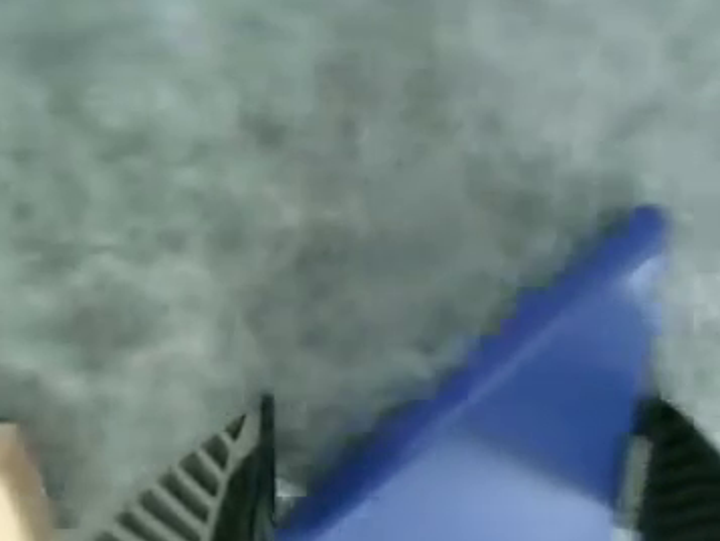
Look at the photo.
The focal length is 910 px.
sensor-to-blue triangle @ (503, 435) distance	11.5 centimetres.
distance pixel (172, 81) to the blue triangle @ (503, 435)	5.8 centimetres.
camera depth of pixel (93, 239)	10.8 centimetres.
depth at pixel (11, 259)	10.8 centimetres.
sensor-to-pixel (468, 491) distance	11.9 centimetres.
